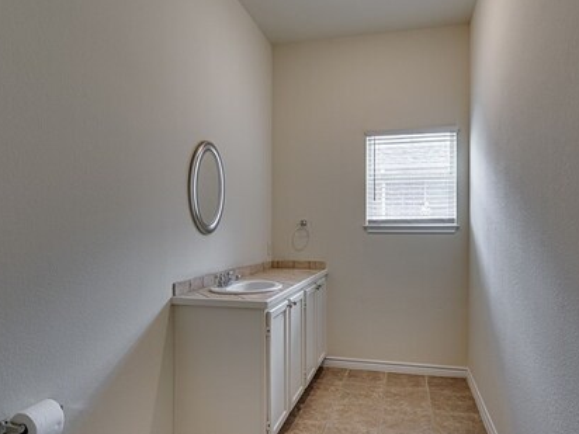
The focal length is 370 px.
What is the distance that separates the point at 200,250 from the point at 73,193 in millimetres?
941

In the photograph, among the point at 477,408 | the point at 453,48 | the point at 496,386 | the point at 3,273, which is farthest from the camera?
the point at 453,48

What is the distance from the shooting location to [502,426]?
6.12 ft

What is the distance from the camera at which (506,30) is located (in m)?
1.88

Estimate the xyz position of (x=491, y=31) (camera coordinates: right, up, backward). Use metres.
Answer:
(1.27, 1.16, -2.25)

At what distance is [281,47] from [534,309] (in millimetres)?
3119

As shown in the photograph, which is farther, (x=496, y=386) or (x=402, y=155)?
(x=402, y=155)

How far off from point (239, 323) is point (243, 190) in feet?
4.14

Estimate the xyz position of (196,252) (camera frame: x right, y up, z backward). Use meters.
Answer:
(-0.56, -0.22, -2.31)

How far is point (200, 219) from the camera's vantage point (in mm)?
2322

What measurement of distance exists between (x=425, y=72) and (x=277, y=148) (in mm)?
1477

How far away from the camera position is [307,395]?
278 centimetres

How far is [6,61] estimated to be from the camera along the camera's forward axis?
1267 millimetres

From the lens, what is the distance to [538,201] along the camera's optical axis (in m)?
1.37

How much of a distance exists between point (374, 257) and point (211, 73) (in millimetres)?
1970

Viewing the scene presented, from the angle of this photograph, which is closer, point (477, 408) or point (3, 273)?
point (3, 273)

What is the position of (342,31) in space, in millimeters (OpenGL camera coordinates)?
(482, 1642, -3289)

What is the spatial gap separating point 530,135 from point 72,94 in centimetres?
185

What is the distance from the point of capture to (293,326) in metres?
2.35

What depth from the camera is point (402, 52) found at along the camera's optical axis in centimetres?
323

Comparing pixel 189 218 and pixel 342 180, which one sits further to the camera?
pixel 342 180

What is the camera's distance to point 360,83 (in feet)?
10.9

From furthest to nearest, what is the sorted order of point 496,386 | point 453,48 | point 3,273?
point 453,48 → point 496,386 → point 3,273
